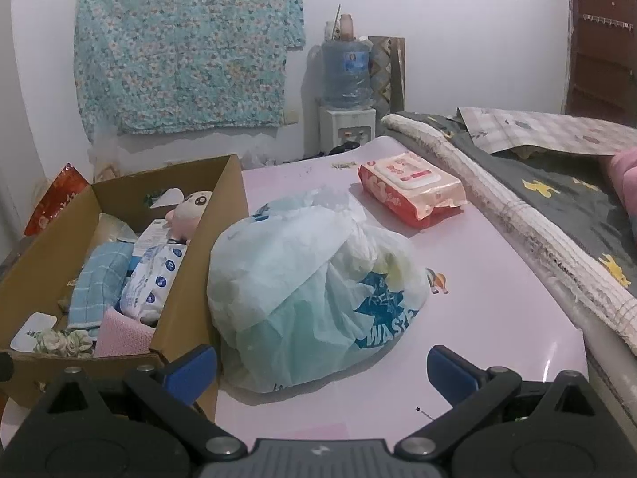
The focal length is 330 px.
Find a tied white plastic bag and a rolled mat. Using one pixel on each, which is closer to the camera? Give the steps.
Tied white plastic bag: at (316, 289), depth: about 25.5 cm
Rolled mat: at (538, 253), depth: about 36.0 cm
Compare the depths: 25.5 < 36.0
Closer: tied white plastic bag
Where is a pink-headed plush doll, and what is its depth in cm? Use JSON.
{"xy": [187, 209], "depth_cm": 40.6}
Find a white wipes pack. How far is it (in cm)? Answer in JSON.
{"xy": [152, 280], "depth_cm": 33.4}
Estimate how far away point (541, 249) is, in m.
0.360
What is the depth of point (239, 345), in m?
0.259
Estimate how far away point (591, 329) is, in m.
0.268
